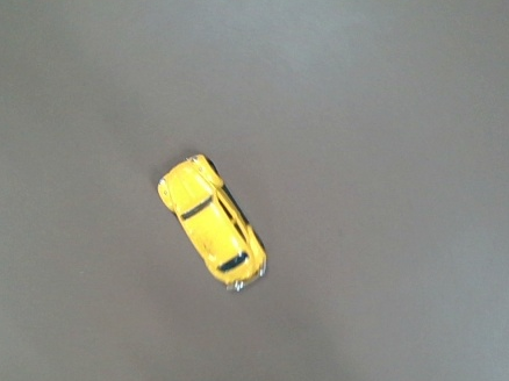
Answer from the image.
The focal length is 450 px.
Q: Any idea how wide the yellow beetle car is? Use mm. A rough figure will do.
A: 46 mm
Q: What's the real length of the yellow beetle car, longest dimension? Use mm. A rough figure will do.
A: 107 mm
